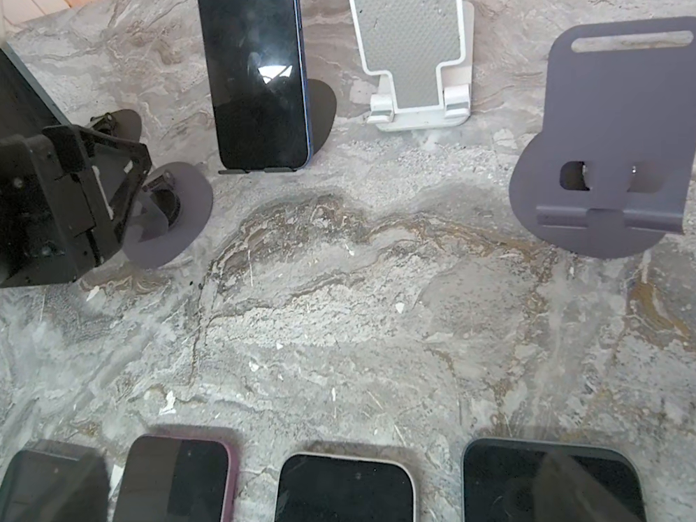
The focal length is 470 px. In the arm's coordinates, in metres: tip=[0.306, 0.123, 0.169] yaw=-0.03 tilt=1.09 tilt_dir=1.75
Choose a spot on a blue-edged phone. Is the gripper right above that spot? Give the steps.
Blue-edged phone: at (256, 40)
Spot straight below the gripper: (439, 513)
Offset right in the picture ≈ -0.069 m
Offset up in the picture ≈ 0.246 m
Picture right, in the arm's axes = (cos(yaw), sin(yaw)) = (cos(-0.03), sin(-0.03)) = (1.000, -0.030)
Picture up, in the arm's axes = (-sin(yaw), cos(yaw)) = (0.030, 1.000)
Move = offset right × picture right + offset up × picture up = -0.069 × (1.000, -0.030) + 0.246 × (0.030, 1.000) = (-0.062, 0.248) m
Goal = tip + move = (0.306, 0.123) + (-0.062, 0.248) = (0.244, 0.371) m
Distance to move = √((-0.062)² + 0.248²) = 0.256 m
Lined up (within 0.02 m)? 0.256 ≥ 0.02, so no
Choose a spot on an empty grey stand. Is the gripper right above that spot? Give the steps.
Empty grey stand: at (620, 142)
Spot straight below the gripper: (439, 513)
Offset right in the picture ≈ 0.106 m
Offset up in the picture ≈ 0.125 m
Picture right, in the arm's axes = (cos(yaw), sin(yaw)) = (cos(-0.03), sin(-0.03)) = (1.000, -0.030)
Picture up, in the arm's axes = (-sin(yaw), cos(yaw)) = (0.030, 1.000)
Move = offset right × picture right + offset up × picture up = 0.106 × (1.000, -0.030) + 0.125 × (0.030, 1.000) = (0.110, 0.122) m
Goal = tip + move = (0.306, 0.123) + (0.110, 0.122) = (0.416, 0.245) m
Distance to move = √(0.110² + 0.122²) = 0.164 m
Lined up (within 0.02 m)? 0.164 ≥ 0.02, so no
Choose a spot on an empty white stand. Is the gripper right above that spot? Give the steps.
Empty white stand: at (410, 33)
Spot straight below the gripper: (439, 513)
Offset right in the picture ≈ 0.026 m, after correcting for the viewing angle (in raw pixels, the point is left of the landing spot)
Offset up in the picture ≈ 0.235 m
Picture right, in the arm's axes = (cos(yaw), sin(yaw)) = (cos(-0.03), sin(-0.03)) = (1.000, -0.030)
Picture up, in the arm's axes = (-sin(yaw), cos(yaw)) = (0.030, 1.000)
Move = offset right × picture right + offset up × picture up = 0.026 × (1.000, -0.030) + 0.235 × (0.030, 1.000) = (0.033, 0.234) m
Goal = tip + move = (0.306, 0.123) + (0.033, 0.234) = (0.339, 0.357) m
Distance to move = √(0.033² + 0.234²) = 0.236 m
Lined up (within 0.02 m)? 0.236 ≥ 0.02, so no
